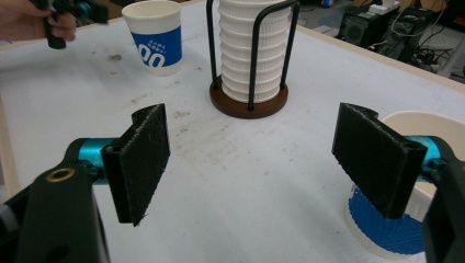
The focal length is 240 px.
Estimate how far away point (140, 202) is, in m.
0.08
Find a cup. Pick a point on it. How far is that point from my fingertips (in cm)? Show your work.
Where the fingertips would meet: pixel (251, 145), depth ≈ 11.2 cm
Cup: pixel (150, 25), depth ≈ 31.2 cm
Ahead = object depth - fingertip depth = 31.2 - 11.2 = 20.0 cm
Right of the fingertips ≈ -11.6 cm
Down from the fingertips ≈ -14.5 cm
Straight-line distance = √(ahead² + right² + down²) = √(20.0² + (-11.6)² + (-14.5)²) = 27.3 cm
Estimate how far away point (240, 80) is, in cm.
28.1
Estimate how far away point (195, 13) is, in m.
0.58
